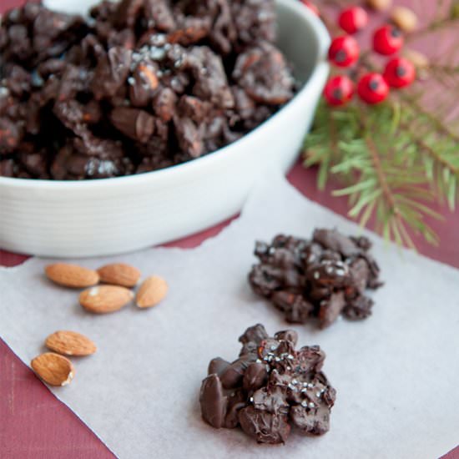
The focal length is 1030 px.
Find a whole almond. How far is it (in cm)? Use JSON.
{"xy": [72, 275], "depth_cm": 46.0}
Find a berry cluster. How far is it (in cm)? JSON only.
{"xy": [350, 58], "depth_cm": 51.3}
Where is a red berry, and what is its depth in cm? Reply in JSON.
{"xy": [344, 51], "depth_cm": 51.0}
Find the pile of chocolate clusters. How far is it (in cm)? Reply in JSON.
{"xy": [269, 389], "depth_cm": 40.3}
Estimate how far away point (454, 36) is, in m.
0.620
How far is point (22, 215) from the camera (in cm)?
45.7
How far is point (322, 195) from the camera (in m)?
0.524
